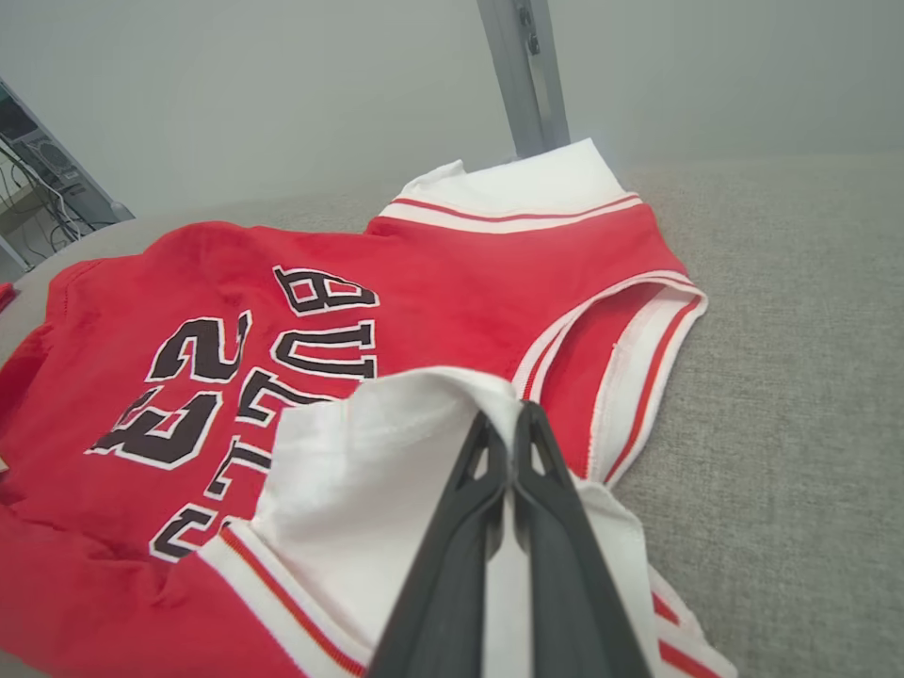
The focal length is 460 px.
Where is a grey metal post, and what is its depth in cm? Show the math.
Position in the image: (527, 74)
Endpoints: (497, 79), (558, 66)
Size in pixels = √((558 - 497)² + (79 - 66)²) = 62 px
Real size ≈ 7.1 cm
Depth = focal length · real size / size in pixels = 460 · 7.1 / 62 = 52.7 cm
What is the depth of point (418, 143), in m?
0.63
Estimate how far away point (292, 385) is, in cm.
19.6
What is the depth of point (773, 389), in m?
0.16
